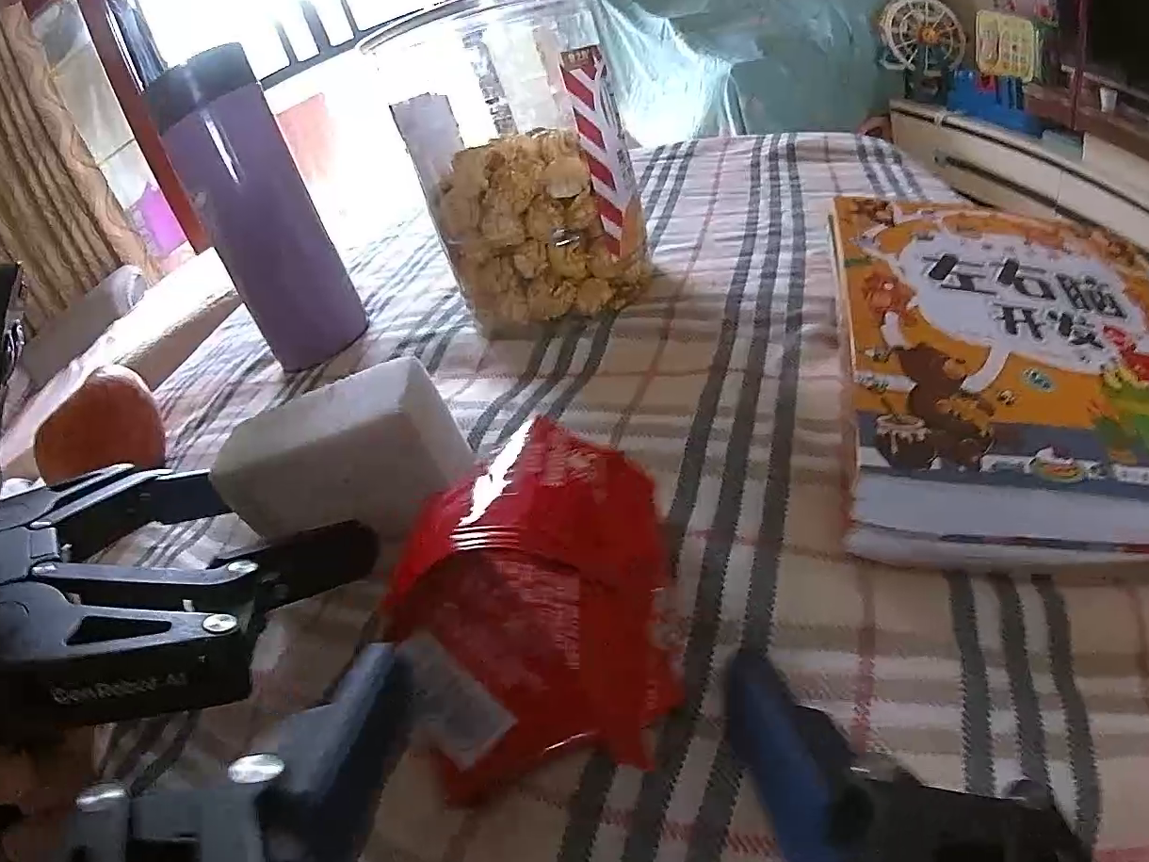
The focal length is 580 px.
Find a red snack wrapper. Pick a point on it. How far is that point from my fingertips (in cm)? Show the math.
Where the fingertips would meet: pixel (566, 661), depth ≈ 12.9 cm
Red snack wrapper: pixel (525, 601), depth ≈ 10.5 cm
Ahead = object depth - fingertip depth = 10.5 - 12.9 = -2.4 cm
Right of the fingertips ≈ -0.8 cm
Down from the fingertips ≈ -1.8 cm
Distance = √(ahead² + right² + down²) = √((-2.4)² + (-0.8)² + (-1.8)²) = 3.1 cm
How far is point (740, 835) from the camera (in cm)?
9.4
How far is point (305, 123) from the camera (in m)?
2.66
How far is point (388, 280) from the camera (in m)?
0.36
